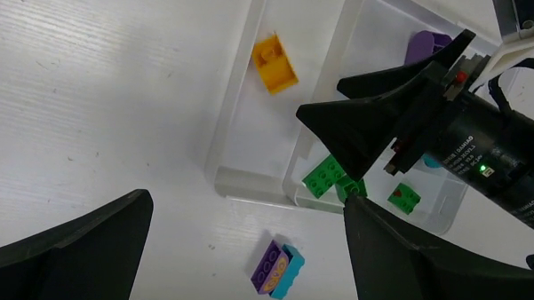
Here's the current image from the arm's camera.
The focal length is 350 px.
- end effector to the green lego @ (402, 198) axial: 18.6 cm
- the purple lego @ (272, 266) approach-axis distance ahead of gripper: 9.2 cm
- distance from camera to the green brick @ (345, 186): 45.2 cm
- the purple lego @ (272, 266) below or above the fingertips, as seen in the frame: Below
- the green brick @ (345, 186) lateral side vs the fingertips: Right
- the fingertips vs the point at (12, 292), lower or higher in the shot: Higher
